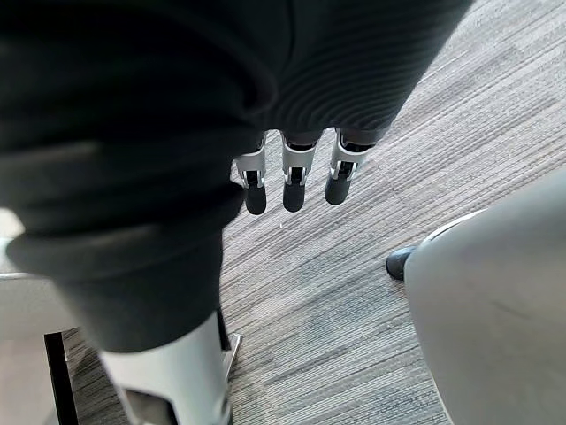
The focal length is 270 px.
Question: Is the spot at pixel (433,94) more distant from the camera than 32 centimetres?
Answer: yes

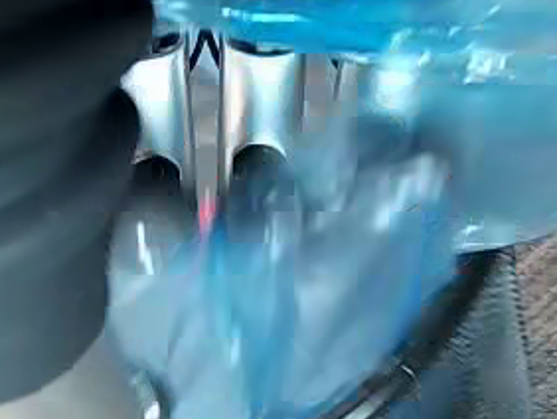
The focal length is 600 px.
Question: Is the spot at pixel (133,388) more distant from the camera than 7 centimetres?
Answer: yes

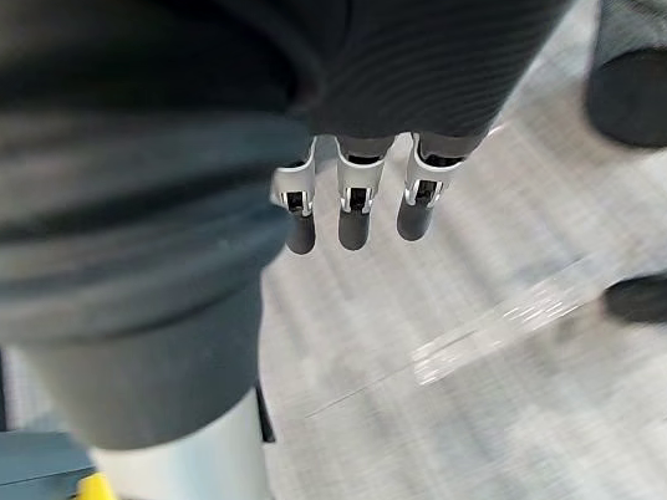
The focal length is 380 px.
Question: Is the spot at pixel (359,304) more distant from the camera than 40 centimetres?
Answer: yes

